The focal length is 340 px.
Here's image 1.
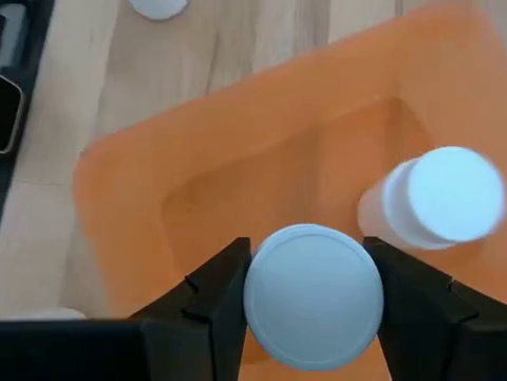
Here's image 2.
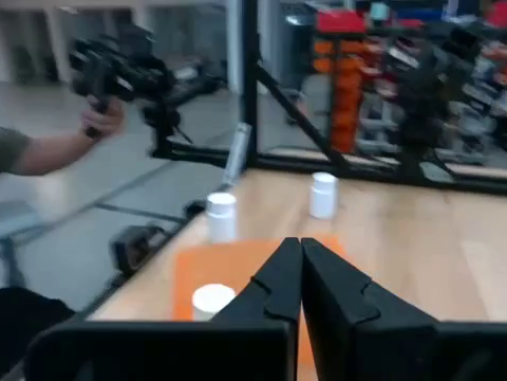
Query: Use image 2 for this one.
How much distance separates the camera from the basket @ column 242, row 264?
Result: About 15.2 inches.
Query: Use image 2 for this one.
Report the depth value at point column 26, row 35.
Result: About 188.1 inches.
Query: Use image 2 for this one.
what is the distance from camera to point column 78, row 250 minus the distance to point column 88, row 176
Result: About -42.6 inches.
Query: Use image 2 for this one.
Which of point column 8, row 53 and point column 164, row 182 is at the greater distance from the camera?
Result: Point column 8, row 53.
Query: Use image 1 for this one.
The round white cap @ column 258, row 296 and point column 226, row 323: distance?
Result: About 0.6 inches.
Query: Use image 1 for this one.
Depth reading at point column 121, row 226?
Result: About 7.9 inches.
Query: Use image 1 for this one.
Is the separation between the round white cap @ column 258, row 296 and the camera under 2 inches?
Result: Nope.
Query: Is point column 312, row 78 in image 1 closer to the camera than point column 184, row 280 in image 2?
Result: Yep.
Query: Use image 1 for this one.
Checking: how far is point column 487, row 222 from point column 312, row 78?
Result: About 5.1 inches.
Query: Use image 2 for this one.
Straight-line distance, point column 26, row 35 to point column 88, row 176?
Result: About 122.3 inches.
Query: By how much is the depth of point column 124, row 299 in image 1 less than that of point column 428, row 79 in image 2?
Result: 12.1 inches.
